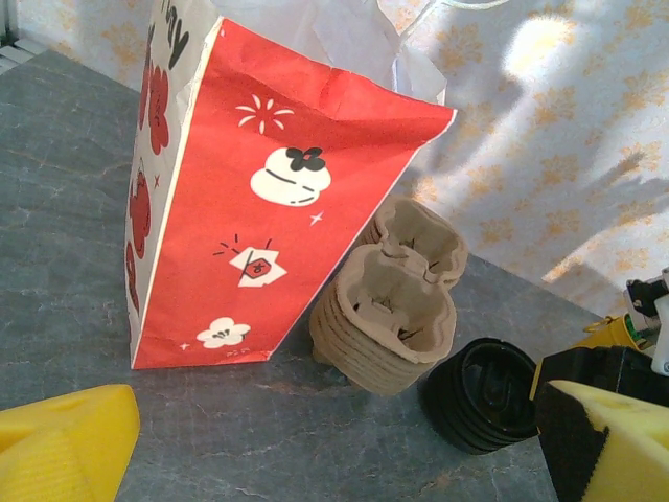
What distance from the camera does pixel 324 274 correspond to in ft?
0.90

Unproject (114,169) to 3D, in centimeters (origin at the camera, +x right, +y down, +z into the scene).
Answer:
(-22.1, -8.4, 42.0)

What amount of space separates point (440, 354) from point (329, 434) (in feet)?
0.39

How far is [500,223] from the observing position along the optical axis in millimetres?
624

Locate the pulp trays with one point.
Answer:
(387, 324)

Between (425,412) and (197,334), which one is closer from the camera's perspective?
(197,334)

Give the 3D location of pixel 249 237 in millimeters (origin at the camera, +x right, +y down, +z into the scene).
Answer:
(-44, -8, 229)

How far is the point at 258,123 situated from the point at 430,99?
82 millimetres

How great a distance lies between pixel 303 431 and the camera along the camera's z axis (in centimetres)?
33.6

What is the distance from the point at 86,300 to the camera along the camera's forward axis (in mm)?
324

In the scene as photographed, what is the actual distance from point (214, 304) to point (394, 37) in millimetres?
192

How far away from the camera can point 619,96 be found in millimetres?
482

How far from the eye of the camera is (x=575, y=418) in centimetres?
7.9

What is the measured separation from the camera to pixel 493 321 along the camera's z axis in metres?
0.55

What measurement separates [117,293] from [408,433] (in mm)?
285

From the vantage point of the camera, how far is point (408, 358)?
0.30 m

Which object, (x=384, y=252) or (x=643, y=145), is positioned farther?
(x=643, y=145)

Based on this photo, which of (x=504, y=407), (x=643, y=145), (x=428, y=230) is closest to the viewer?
(x=504, y=407)
